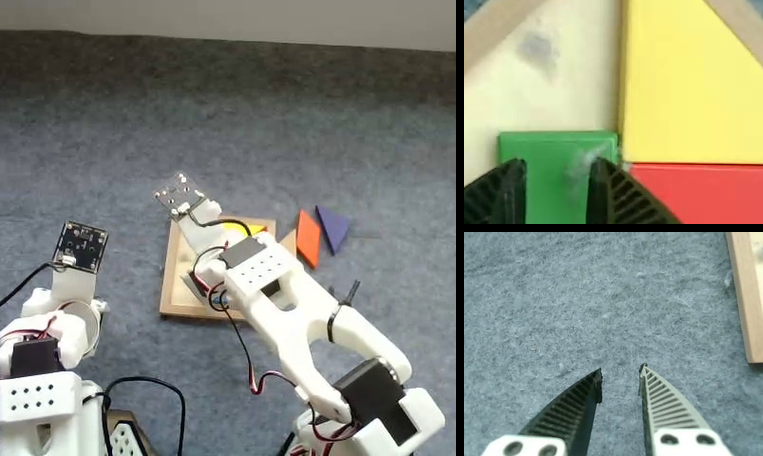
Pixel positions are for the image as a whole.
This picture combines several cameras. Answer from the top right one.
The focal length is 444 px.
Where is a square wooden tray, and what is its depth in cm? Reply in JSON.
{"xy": [477, 25], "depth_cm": 12.6}
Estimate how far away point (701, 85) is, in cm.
13.0
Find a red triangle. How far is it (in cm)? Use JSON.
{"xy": [715, 207], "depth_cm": 13.3}
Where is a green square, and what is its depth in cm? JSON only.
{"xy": [557, 158], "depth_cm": 13.1}
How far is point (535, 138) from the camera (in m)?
0.131
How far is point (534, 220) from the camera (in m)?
0.132
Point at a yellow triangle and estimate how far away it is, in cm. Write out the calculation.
Location: (694, 78)
Endpoints: (624, 145), (739, 42)
Apparent size = √((739 − 624)² + (145 − 42)²) = 154 px
Actual size ≈ 4.5 cm
Distance = focal length × actual size / apparent size = 444 × 4.5 / 154 = 13.0 cm
